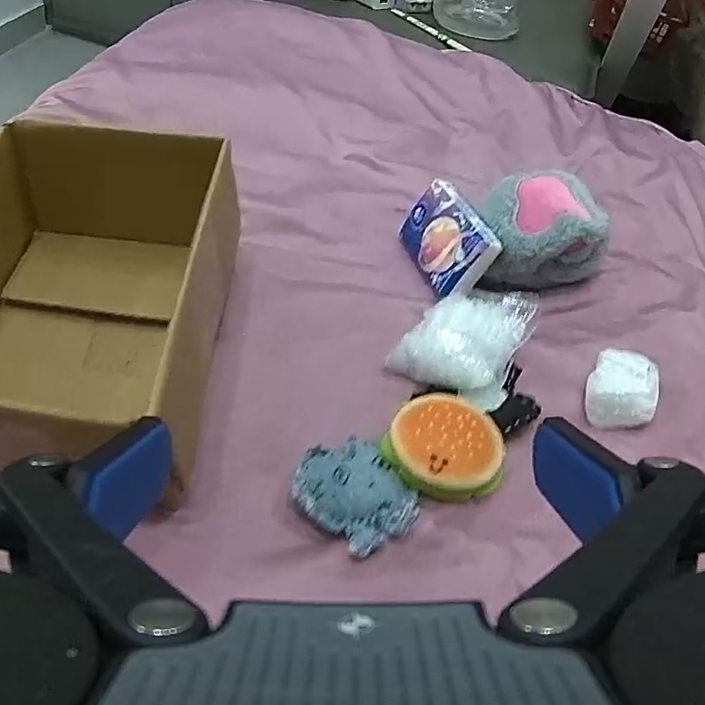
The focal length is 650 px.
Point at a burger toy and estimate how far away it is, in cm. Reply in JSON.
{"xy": [447, 447], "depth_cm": 31.1}
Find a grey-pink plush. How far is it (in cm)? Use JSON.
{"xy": [546, 230], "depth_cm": 40.2}
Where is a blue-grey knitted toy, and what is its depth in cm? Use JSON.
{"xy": [353, 489], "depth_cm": 30.4}
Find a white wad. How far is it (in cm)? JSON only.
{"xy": [622, 390], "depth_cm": 34.9}
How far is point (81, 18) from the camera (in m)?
1.526
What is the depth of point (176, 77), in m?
0.576
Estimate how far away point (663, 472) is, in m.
0.093
